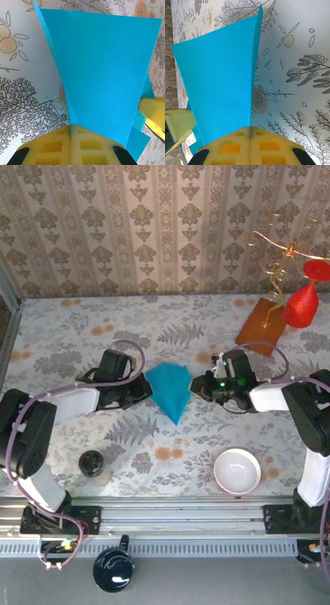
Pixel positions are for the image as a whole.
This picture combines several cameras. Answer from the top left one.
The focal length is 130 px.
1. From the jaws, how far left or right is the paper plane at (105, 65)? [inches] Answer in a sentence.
It's 1.2 inches to the right.
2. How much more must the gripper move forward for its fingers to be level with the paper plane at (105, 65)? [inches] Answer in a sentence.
I'd say 1.6 inches.
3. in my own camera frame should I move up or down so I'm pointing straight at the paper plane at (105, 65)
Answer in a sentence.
The answer is up.
